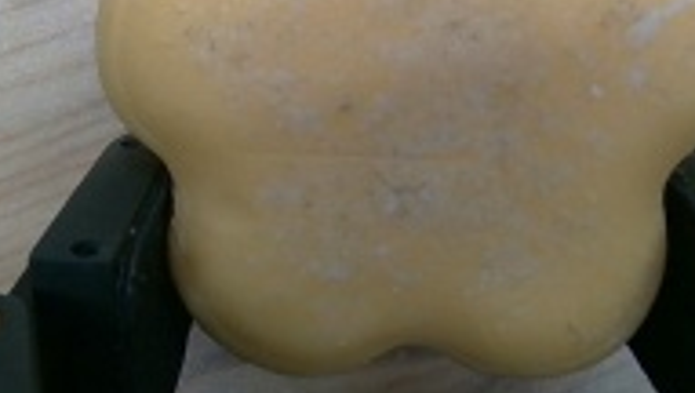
**Is the point at (110, 9) more than 10 cm from where the picture was taken? Write 1 for yes and 0 for no.**
0

**Using depth, how far is the point at (474, 205) from the point at (311, 107) in centimeters? A rough figure will do.**
2

**Check whether the distance from the camera to the point at (318, 201) exceeds 4 cm. Write 1 for yes and 0 for no.**
1

**What is the distance between the camera and the point at (547, 92) in centimeters? A rough figure will do.**
7

